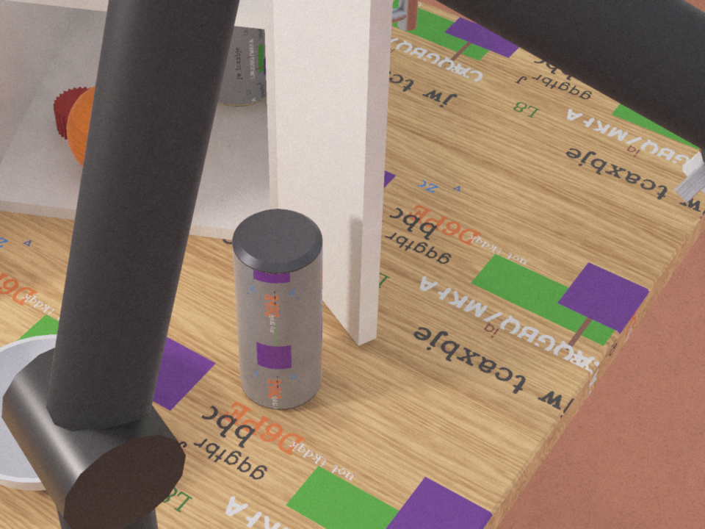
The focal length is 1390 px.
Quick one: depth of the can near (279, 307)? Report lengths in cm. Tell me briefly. About 81.5 cm from the camera.
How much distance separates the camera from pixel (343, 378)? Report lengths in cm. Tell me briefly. Around 90.8 cm.
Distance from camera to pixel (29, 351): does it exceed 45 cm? yep
